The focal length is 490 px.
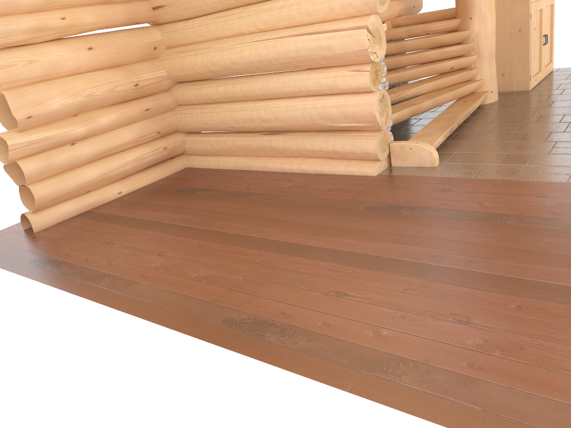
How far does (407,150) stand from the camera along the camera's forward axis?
540 cm

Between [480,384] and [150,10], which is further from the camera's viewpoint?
[150,10]

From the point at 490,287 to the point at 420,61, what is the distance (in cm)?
518

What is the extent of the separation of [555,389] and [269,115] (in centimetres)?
445

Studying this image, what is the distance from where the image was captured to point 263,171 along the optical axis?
6.29m

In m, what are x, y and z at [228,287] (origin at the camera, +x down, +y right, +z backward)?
(0.54, -0.42, -3.62)

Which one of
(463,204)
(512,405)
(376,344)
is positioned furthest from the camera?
(463,204)

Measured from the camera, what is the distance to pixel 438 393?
231 centimetres

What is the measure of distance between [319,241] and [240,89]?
2.80m

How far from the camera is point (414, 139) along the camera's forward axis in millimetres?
5724

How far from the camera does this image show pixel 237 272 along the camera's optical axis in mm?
3823

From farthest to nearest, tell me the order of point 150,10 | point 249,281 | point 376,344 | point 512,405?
point 150,10 > point 249,281 > point 376,344 > point 512,405

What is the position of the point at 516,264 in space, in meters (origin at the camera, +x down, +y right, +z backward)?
(0.33, 1.51, -3.23)

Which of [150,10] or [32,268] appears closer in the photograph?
[32,268]

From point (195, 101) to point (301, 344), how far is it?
15.2ft

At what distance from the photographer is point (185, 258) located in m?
4.22

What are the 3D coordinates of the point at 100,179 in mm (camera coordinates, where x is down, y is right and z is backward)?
(-425, -2296, -6125)

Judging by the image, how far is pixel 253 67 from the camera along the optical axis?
5.78 metres

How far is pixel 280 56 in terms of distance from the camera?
5459 millimetres

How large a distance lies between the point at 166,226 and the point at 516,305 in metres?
3.39

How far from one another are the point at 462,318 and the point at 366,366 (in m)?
0.66

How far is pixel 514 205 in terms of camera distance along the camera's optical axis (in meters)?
4.07

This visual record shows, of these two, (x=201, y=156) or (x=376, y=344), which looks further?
(x=201, y=156)
